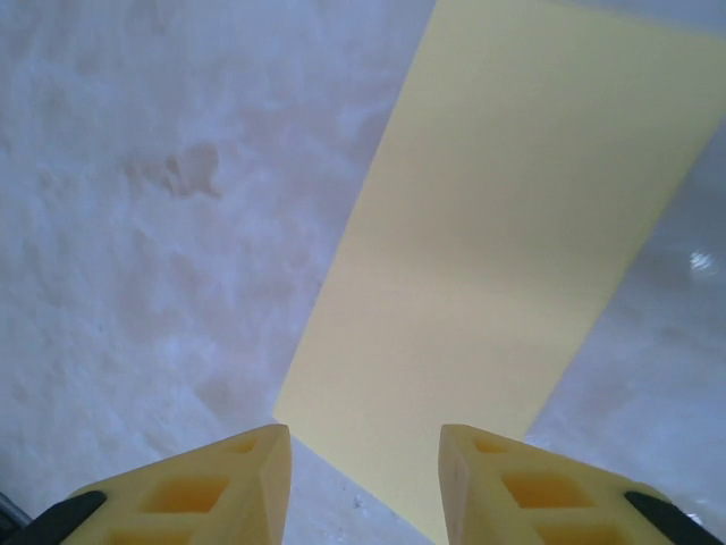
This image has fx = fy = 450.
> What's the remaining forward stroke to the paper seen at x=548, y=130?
3.2 inches
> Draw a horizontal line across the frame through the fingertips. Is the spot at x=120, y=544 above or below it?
below
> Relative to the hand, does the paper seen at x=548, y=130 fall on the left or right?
right
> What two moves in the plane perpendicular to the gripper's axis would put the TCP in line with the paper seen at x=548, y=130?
right by 2.3 inches; up by 2.1 inches
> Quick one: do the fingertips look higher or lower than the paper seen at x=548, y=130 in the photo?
lower
